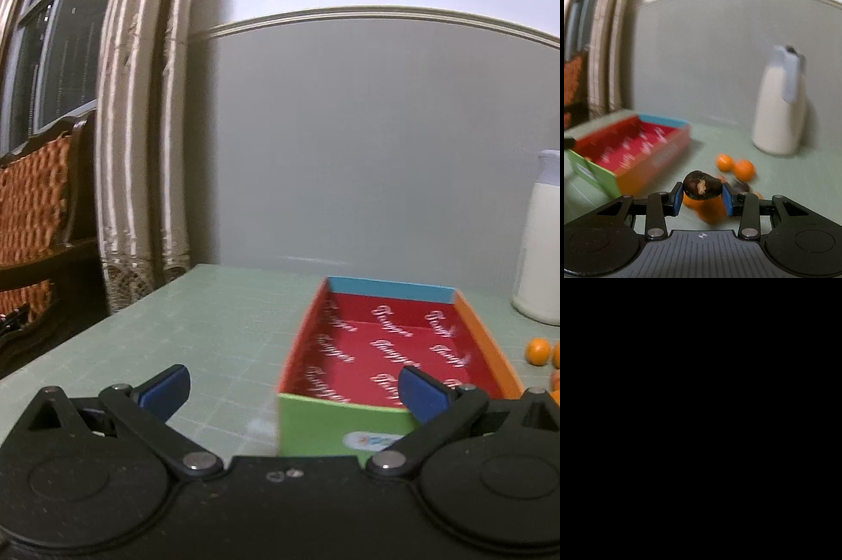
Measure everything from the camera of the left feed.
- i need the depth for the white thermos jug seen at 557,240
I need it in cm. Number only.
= 33.0
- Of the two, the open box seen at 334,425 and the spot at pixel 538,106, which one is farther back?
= spot at pixel 538,106
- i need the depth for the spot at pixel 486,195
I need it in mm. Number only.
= 483
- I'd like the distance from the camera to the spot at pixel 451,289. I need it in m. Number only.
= 0.348
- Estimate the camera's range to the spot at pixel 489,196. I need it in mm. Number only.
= 482
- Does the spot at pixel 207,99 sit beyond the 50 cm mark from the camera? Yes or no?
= yes
